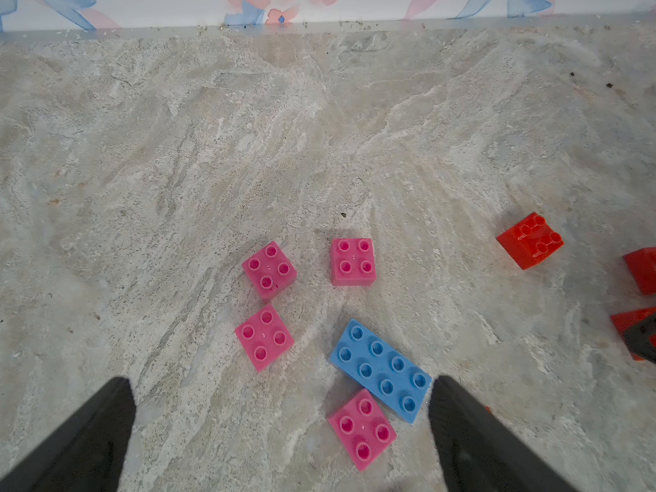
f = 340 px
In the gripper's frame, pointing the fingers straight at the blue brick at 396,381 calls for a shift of 3 inches right and 5 inches down.
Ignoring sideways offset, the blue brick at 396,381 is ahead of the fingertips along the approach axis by 4 inches.
